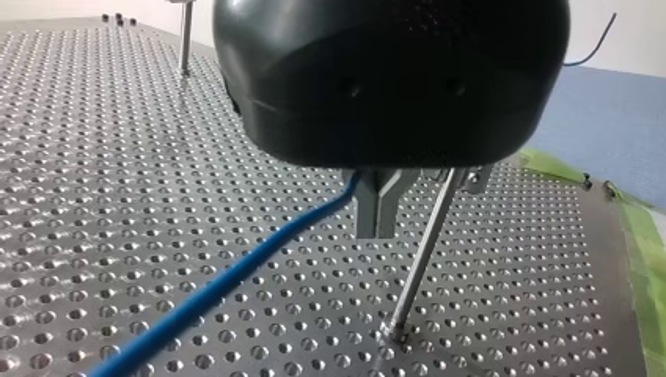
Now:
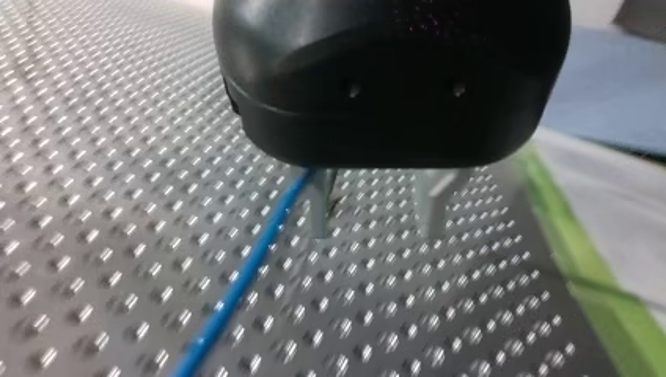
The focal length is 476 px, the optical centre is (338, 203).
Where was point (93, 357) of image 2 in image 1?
out of view
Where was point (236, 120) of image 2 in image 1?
[332, 224]
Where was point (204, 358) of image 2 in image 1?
out of view
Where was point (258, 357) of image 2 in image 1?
out of view
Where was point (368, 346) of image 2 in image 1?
out of view
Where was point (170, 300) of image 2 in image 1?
out of view
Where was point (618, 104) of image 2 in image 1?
out of view
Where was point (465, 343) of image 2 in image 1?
out of view
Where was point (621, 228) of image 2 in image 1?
out of view
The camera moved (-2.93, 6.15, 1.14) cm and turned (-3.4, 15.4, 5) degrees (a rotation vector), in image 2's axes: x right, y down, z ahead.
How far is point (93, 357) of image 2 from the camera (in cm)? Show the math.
In image 1: out of view, so can't triangulate
Depth ≈ 15.0 cm
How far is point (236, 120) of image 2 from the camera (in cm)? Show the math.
In image 1: (332, 224)
Lens distortion: small
With the camera's turn undone = (332, 224) rotated by (3.4, -15.4, -5) degrees = (201, 202)
Parallax in y = 202 − 120 = 82 px
Pixels from centre = 202 − 203 = -1 px
Depth = (focal length × move down − pixels from centre × move ahead) / parallax = (476 × 6.15 − (-1) × 1.14) / 82 = (2927.4 − (-1.14)) / 82 = 2928.54 / 82 = 35.7 cm
